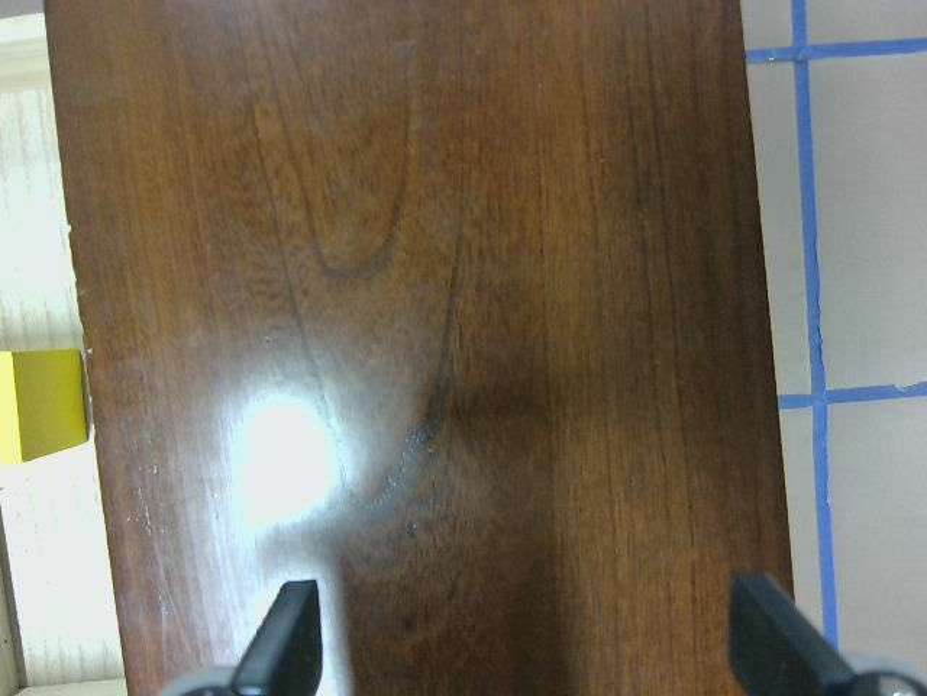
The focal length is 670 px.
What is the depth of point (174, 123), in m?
0.25
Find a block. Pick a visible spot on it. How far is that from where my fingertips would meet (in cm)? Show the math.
Where the fingertips would meet: pixel (519, 591), depth ≈ 16.0 cm
Block: pixel (44, 413), depth ≈ 31.4 cm
Ahead = object depth - fingertip depth = 31.4 - 16.0 = 15.4 cm
Right of the fingertips ≈ -21.0 cm
Down from the fingertips ≈ -2.8 cm
Total distance = √(ahead² + right² + down²) = √(15.4² + (-21.0)² + (-2.8)²) = 26.2 cm
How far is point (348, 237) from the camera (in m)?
0.26
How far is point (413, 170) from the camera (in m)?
0.26
